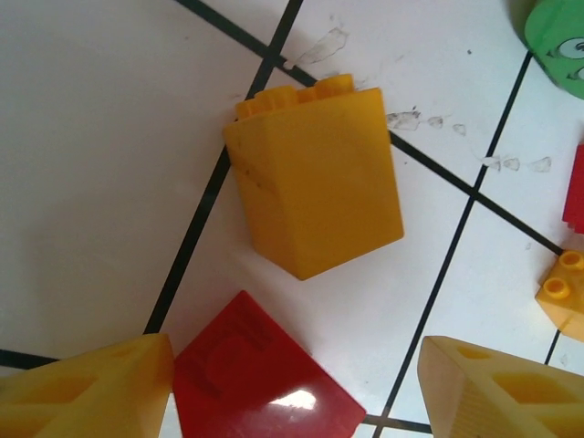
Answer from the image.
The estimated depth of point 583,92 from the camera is 15.4 cm.
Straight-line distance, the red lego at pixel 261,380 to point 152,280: 4.0 cm.
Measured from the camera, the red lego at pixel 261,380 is 9.3 cm away.
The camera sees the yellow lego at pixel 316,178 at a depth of 8.1 cm.
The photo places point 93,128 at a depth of 8.8 cm.
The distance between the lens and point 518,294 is 17.1 cm.
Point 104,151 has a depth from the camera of 9.0 cm.
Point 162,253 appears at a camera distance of 9.9 cm.
